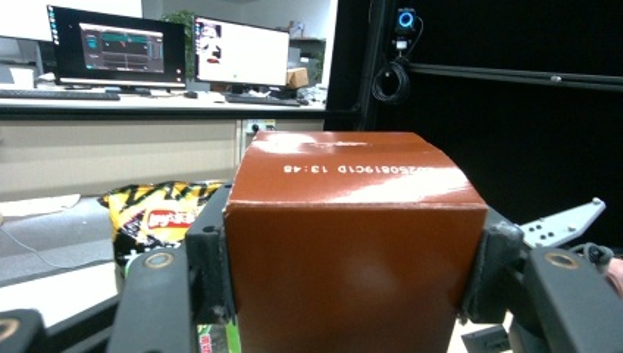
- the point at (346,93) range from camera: 5.0 feet
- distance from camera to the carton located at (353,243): 0.2 feet
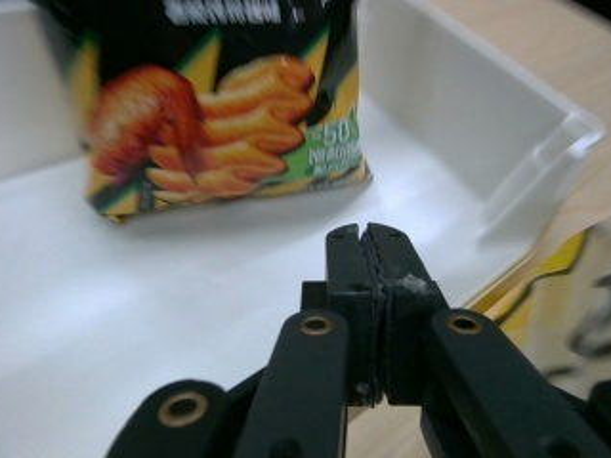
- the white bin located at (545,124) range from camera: 0.7 feet
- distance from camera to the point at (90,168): 0.6 feet
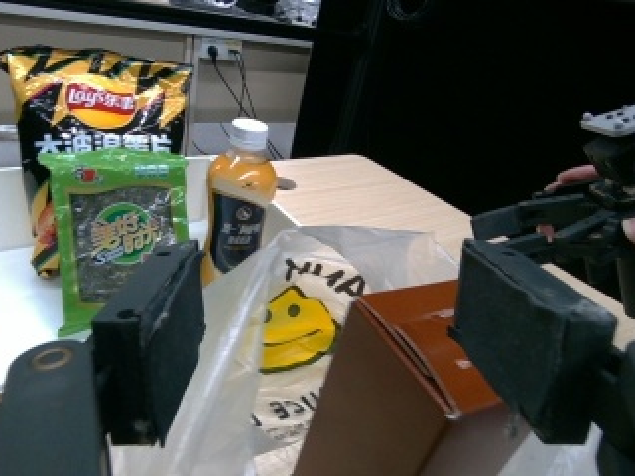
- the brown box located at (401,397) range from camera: 0.4 feet
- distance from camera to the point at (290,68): 6.2 feet
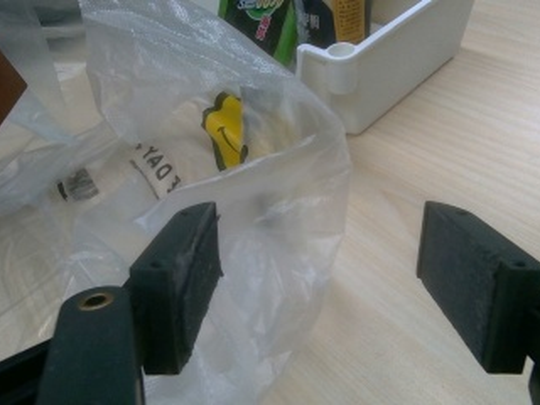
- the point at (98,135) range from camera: 1.0 feet
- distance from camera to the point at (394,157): 0.8 feet
